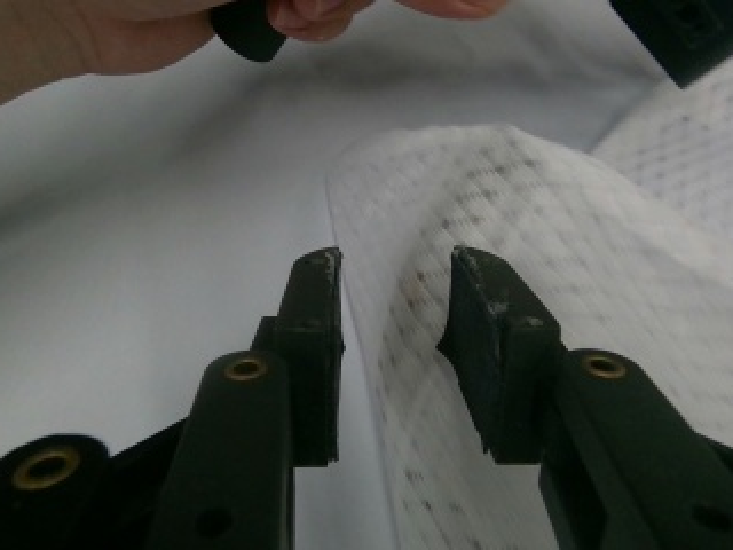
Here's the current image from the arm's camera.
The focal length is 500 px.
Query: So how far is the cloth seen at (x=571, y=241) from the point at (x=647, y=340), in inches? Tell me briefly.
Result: Around 1.4 in, point to point.
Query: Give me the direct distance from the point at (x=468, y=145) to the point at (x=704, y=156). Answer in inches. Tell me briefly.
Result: Roughly 2.9 in.
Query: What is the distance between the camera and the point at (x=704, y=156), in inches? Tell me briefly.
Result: Close to 6.1 in.
